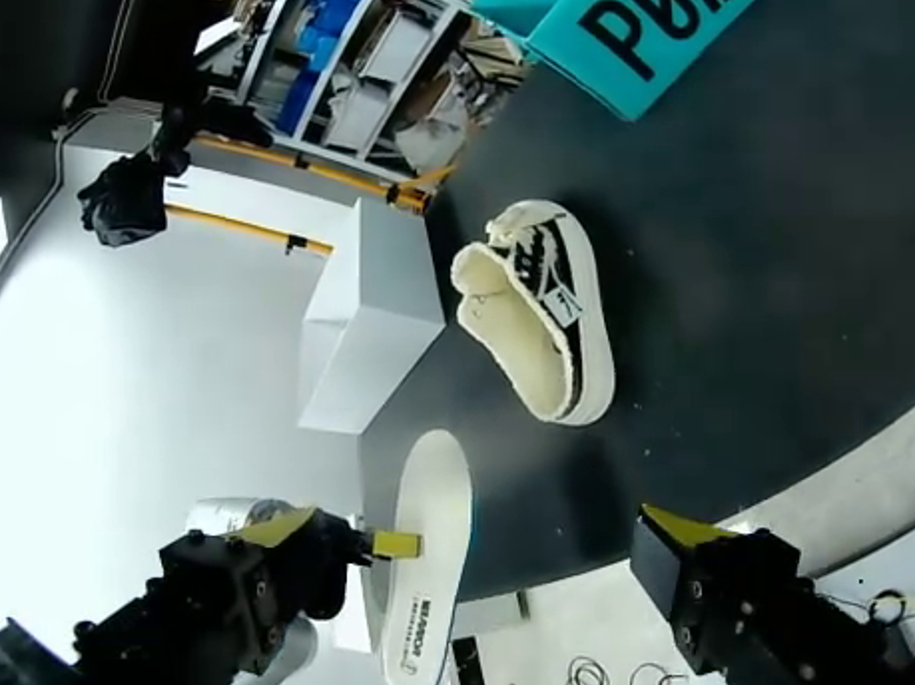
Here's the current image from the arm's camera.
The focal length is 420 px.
Could you work out how the sneaker located at 527,283 must move to reach the teal shoebox located at 593,22, in terms of the camera's left/right, up/down and forward/back? Use mm. Answer: 63 mm right / 244 mm up / 70 mm back
Does the sneaker come in narrower than 70 mm? Answer: no
